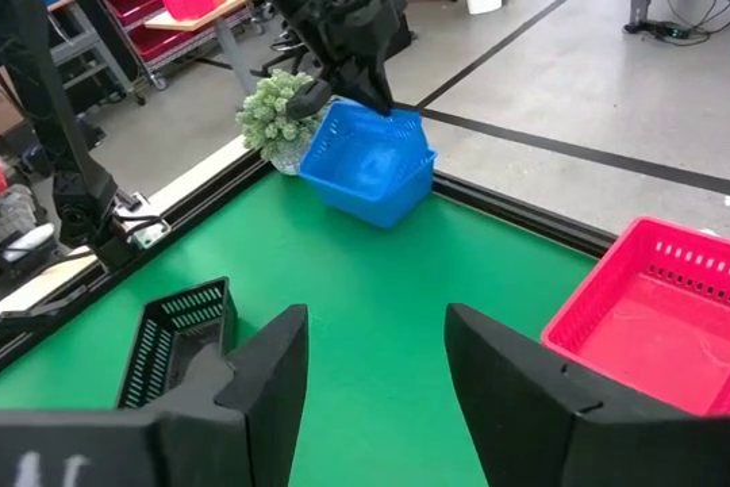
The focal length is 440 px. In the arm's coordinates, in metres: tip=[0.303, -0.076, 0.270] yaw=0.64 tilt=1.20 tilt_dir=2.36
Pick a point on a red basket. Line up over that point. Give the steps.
Red basket: at (659, 323)
Going straight down, the gripper lands: below the image
Error right in the image ≈ 0.168 m
Error up in the image ≈ 0.152 m
Image right, in the arm's axes = (cos(yaw), sin(yaw)) = (cos(0.64), sin(0.64)) = (0.802, 0.597)
Image up, in the arm's axes = (-sin(yaw), cos(yaw)) = (-0.597, 0.802)
Move = error right · image right + error up · image up = 0.168 · (0.802, 0.597) + 0.152 · (-0.597, 0.802) = (0.044, 0.222) m
Target = tip + move = (0.303, -0.076) + (0.044, 0.222) = (0.347, 0.146) m
Length of the move = √(0.044² + 0.222²) = 0.226 m
Lined up already (within 0.02 m)? 0.226 ≥ 0.02, so no
